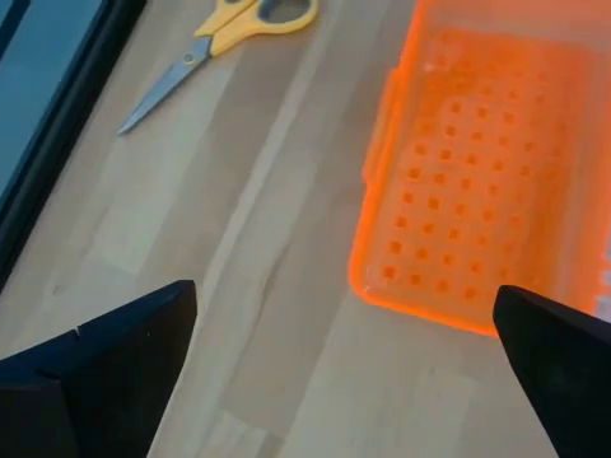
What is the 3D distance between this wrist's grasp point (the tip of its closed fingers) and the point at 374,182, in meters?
0.16

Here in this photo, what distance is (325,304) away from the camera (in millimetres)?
272

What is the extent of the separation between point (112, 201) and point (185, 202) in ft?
0.20

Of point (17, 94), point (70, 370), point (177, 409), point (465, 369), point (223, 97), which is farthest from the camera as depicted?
point (17, 94)

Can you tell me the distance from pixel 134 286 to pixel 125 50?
196 millimetres

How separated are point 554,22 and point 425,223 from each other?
0.496 ft

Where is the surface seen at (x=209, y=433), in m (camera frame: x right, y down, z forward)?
(-0.063, 0.134, 0.268)

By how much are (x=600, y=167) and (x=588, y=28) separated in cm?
8.7

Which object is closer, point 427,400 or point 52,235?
point 427,400

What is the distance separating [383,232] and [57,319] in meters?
0.24

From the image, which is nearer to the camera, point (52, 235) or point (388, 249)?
point (388, 249)

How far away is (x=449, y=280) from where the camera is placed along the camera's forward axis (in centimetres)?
25.7

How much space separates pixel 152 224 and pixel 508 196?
24.8cm

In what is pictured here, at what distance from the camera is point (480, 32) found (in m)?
0.28

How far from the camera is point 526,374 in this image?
92 mm

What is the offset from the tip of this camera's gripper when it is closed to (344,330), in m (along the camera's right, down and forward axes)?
(0.014, 0.046, 0.158)

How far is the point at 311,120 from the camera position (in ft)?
0.98

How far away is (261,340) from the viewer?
0.28 m

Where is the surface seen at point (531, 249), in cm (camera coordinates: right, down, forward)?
(14.0, 1.3, 25.3)

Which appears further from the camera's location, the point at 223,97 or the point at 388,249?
the point at 223,97

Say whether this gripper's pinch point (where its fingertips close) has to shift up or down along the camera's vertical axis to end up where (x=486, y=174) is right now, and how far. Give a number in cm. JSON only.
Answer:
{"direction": "up", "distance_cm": 5.5}

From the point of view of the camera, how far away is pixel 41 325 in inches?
11.93

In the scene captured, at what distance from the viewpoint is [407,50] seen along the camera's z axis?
10.51 inches

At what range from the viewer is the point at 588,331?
0.248ft

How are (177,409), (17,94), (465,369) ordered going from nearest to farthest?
1. (465,369)
2. (177,409)
3. (17,94)

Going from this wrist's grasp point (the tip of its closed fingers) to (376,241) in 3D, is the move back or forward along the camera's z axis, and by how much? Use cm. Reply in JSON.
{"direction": "forward", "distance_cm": 15.9}

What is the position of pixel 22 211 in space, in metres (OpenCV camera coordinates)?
(-0.218, -0.013, 0.316)
